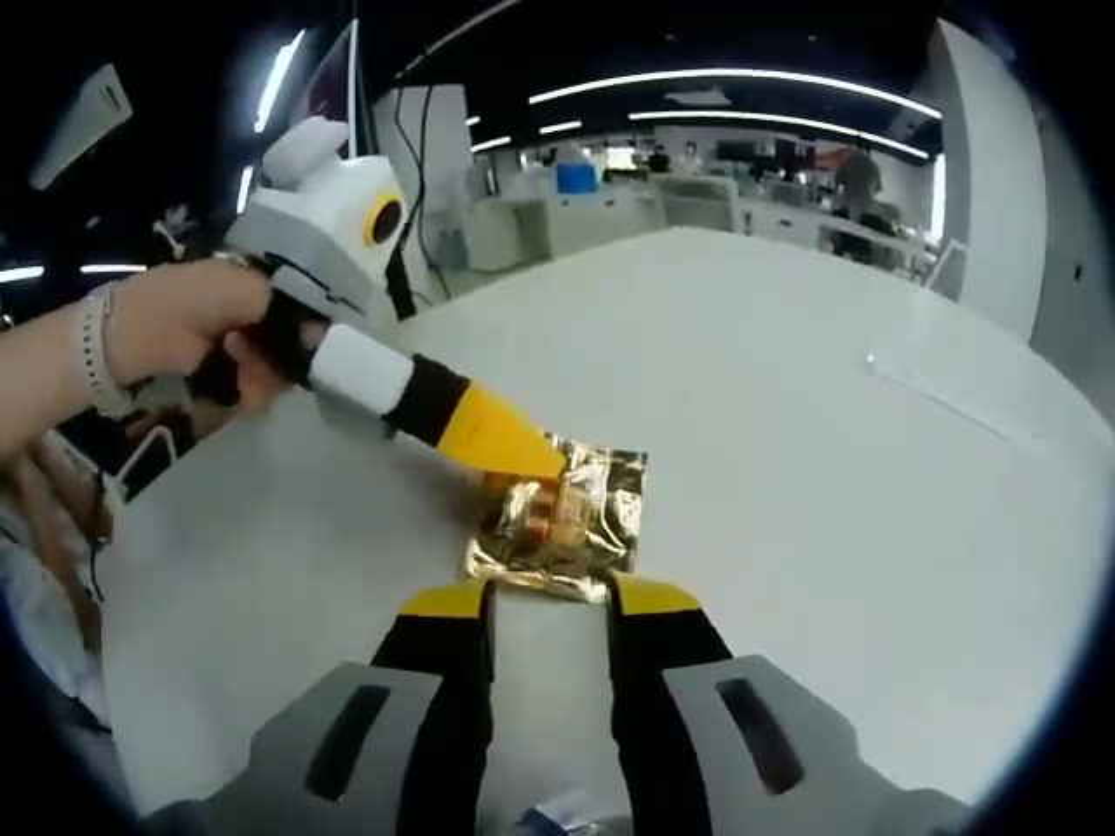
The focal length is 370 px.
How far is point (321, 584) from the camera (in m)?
0.130
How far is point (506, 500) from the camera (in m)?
0.139
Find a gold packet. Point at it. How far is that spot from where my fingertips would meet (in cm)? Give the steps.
Where the fingertips would meet: at (583, 571), depth ≈ 12.8 cm
Gold packet: at (554, 535), depth ≈ 13.2 cm
Ahead = object depth - fingertip depth = 13.2 - 12.8 = 0.4 cm
Right of the fingertips ≈ -1.0 cm
Down from the fingertips ≈ -1.3 cm
Distance = √(ahead² + right² + down²) = √(0.4² + (-1.0)² + (-1.3)²) = 1.7 cm
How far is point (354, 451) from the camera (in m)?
0.206
